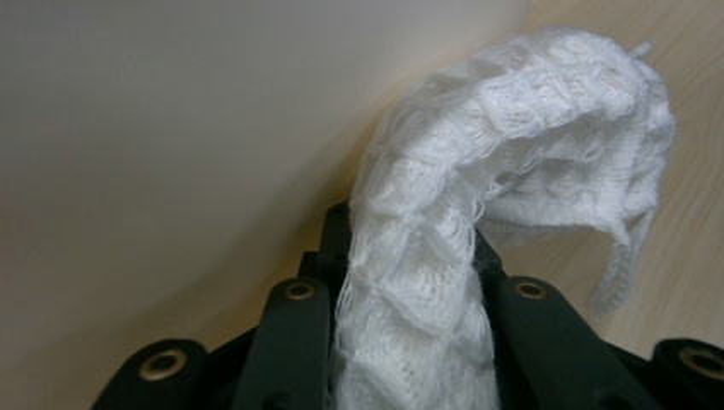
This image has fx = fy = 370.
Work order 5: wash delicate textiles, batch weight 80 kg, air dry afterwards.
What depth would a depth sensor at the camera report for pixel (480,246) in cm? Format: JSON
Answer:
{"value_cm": 9.0}
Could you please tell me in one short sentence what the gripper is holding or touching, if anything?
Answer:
The gripper appears to be holding a white knitted item.
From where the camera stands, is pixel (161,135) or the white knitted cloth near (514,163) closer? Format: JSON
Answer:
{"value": "pixel (161,135)"}
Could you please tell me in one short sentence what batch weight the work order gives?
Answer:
The work order gives a batch weight of 80 kg.
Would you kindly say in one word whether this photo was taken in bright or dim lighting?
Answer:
Dim
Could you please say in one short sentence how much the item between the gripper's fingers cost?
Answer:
I'm sorry, but the photo can't show what it cost.
